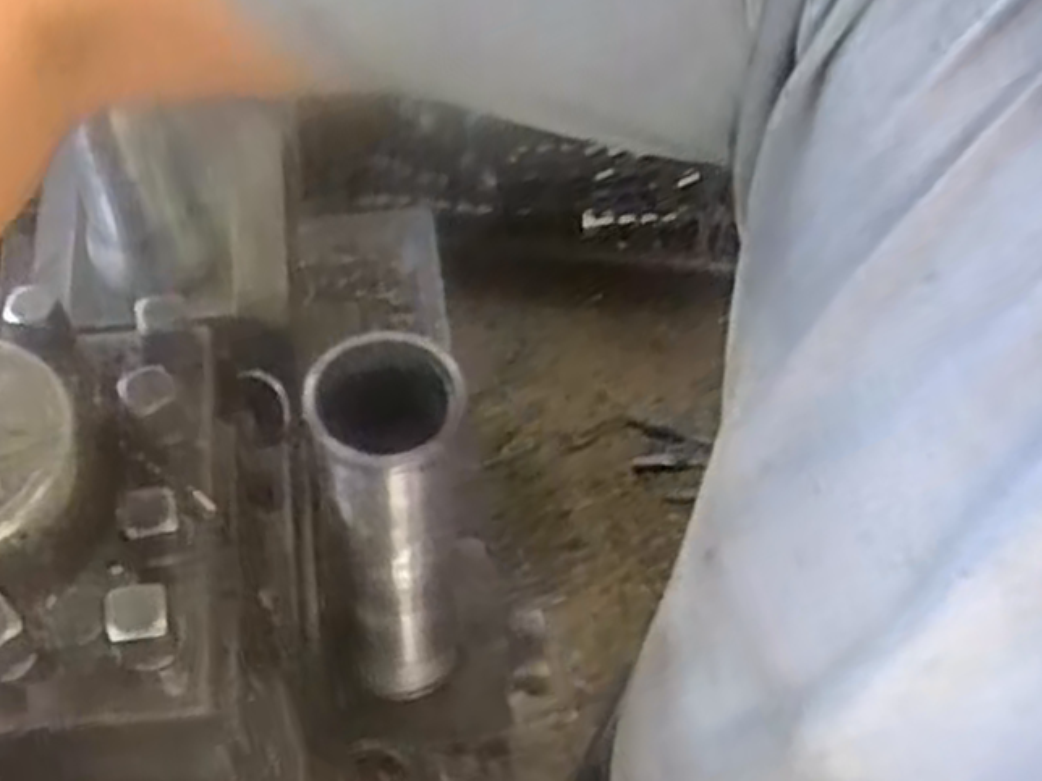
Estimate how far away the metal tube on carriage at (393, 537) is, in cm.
48.1
